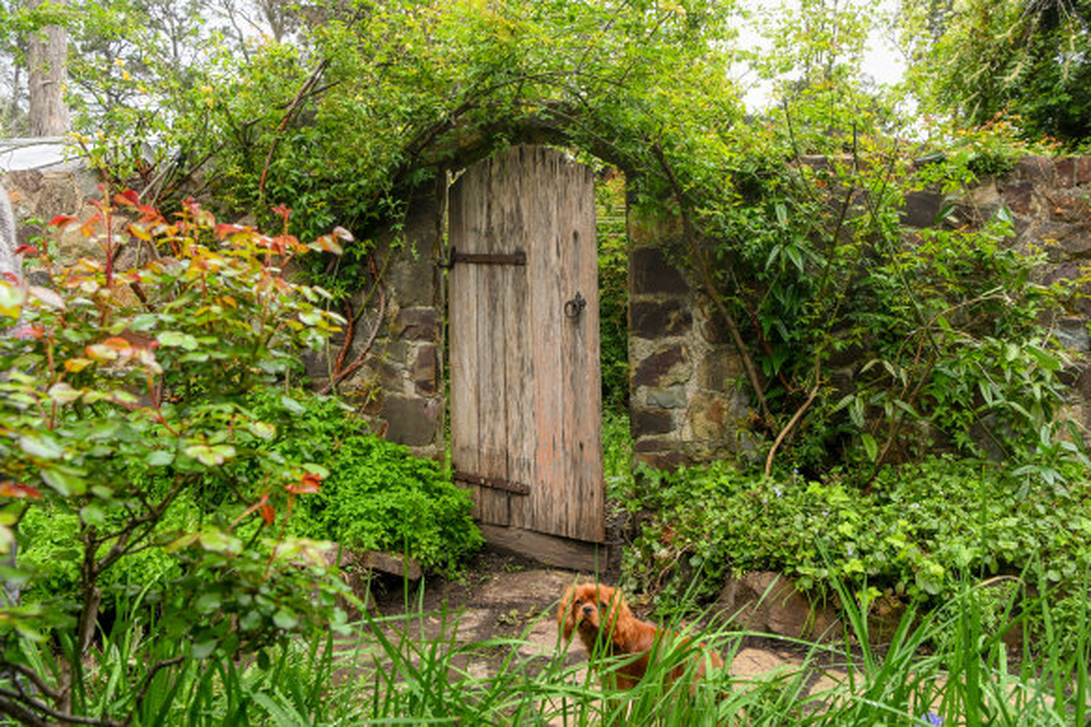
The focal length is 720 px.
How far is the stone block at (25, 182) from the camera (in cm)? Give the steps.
Edges: (2, 180), (41, 179)
Real size ≈ 20.9 cm
Size in the image = √((41 - 2)² + (180 - 179)²) = 39 px
Distance from the camera = focal length · real size / size in the image = 720 · 20.9 / 39 = 385.8 cm
